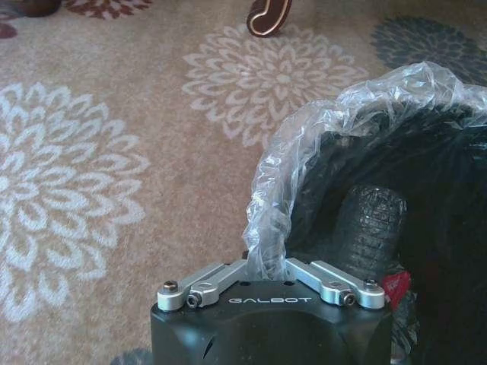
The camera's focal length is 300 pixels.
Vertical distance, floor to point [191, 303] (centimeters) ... 33.0
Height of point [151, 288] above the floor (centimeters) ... 0.0
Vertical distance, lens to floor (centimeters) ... 46.5
